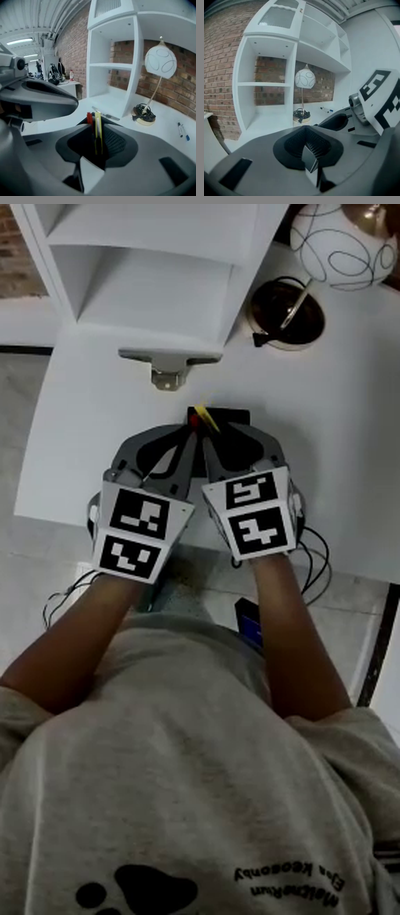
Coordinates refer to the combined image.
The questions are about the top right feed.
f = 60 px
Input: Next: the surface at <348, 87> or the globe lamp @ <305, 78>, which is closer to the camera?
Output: That's the globe lamp @ <305, 78>.
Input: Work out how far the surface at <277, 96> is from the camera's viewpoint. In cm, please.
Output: Roughly 54.8 cm.
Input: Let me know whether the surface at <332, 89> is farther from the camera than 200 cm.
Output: Nope.
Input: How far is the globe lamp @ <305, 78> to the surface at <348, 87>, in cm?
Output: About 63.2 cm.
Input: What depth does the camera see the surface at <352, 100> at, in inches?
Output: Close to 3.4 in.
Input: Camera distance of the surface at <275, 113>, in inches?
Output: It's 18.2 in away.
